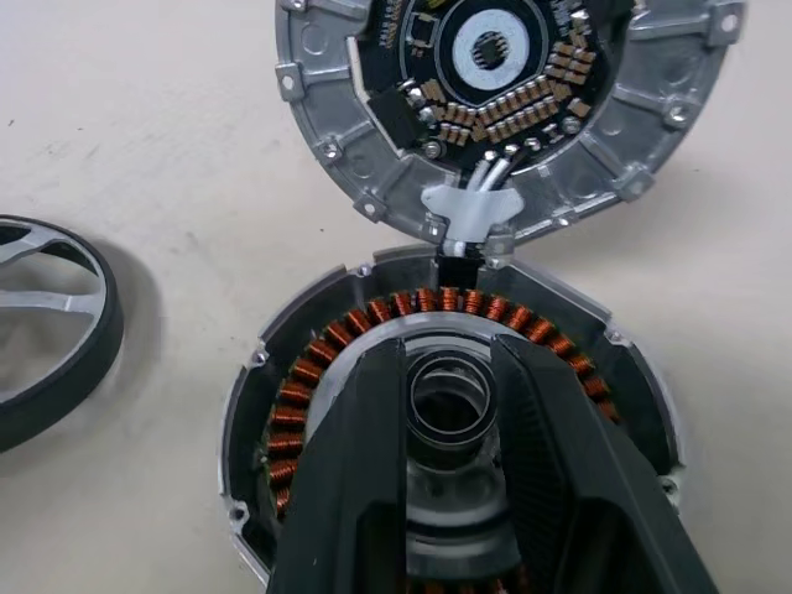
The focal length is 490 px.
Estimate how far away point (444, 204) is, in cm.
12.1
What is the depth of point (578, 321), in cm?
11.8
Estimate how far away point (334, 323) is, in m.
0.124
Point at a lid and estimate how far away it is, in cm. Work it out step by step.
Location: (488, 123)
Edges: (300, 127), (689, 127)
Size in the image = 689 - 300 = 389 px
Physical size ≈ 8.8 cm
Distance = focal length · physical size / size in the image = 490 · 8.8 / 389 = 11.1 cm
